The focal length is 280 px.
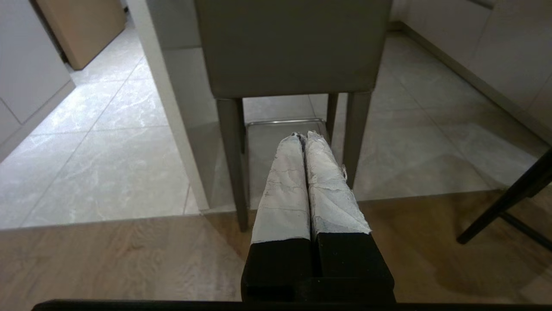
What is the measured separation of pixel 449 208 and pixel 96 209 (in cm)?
137.4

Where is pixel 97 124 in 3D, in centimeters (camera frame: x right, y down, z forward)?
(-100.1, -20.1, 155.4)

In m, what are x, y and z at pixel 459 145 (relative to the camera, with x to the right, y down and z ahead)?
(0.871, -0.073, 1.330)

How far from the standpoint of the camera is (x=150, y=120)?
1568 millimetres

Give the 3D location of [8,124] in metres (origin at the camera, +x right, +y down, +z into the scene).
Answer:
(-1.340, -0.183, 1.389)

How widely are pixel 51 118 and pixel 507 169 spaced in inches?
92.68

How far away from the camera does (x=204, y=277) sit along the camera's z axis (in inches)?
35.28

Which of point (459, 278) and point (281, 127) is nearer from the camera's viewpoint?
point (459, 278)

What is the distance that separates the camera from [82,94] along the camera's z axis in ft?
5.99

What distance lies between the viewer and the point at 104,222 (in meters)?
1.06

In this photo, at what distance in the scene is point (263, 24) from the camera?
21.39 inches

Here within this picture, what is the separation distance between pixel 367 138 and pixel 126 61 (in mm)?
1942

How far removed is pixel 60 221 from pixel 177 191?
44.3 cm

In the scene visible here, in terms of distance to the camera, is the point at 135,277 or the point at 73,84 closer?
the point at 135,277

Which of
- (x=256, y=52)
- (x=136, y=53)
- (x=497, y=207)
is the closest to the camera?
(x=256, y=52)

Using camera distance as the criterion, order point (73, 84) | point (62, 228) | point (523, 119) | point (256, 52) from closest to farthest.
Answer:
point (256, 52) < point (62, 228) < point (523, 119) < point (73, 84)

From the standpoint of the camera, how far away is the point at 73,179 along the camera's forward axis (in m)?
1.24

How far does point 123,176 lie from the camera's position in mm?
1237

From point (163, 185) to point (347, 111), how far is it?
841 mm

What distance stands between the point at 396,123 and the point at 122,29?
273.9 cm

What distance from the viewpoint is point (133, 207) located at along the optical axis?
1110 millimetres

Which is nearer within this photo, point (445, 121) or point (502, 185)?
point (502, 185)

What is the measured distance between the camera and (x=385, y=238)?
0.98 metres
